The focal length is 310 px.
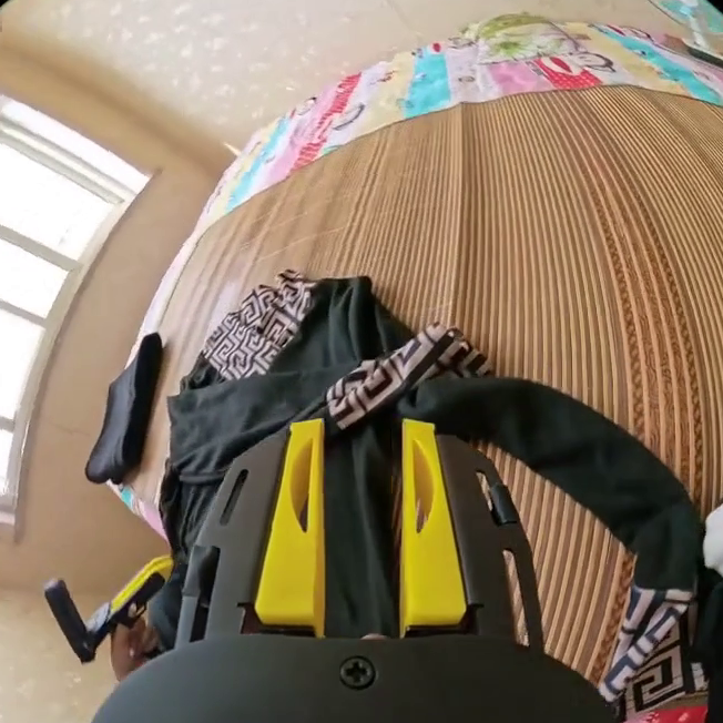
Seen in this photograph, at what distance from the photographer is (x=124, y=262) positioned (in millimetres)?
1342

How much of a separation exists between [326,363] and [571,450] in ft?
0.877

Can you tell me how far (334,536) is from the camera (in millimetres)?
256

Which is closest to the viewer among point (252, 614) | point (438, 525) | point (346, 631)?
point (252, 614)

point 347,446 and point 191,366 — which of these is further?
point 191,366

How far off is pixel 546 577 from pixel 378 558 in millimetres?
136

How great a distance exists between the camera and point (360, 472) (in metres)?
0.264

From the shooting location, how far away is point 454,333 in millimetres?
256

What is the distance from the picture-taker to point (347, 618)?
0.703ft

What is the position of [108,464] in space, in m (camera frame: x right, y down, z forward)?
(-0.619, 0.212, 0.580)

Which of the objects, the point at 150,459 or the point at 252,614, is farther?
the point at 150,459

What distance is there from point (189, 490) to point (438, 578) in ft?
1.567

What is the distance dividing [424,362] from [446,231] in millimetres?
220

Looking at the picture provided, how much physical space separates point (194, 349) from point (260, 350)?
11.78 inches

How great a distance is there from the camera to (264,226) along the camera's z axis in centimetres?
71.1

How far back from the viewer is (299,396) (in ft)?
1.177

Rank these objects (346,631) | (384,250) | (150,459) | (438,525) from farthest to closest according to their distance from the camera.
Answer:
1. (150,459)
2. (384,250)
3. (346,631)
4. (438,525)

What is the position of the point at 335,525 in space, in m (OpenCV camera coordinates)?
(-0.025, 0.150, 0.260)

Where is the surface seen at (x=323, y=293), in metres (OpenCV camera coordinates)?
(-0.050, -0.091, 0.415)

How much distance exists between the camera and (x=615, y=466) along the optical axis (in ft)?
0.531

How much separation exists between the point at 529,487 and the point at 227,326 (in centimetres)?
51.4

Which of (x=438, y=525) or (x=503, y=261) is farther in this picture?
(x=503, y=261)

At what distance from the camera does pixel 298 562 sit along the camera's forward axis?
6.0cm
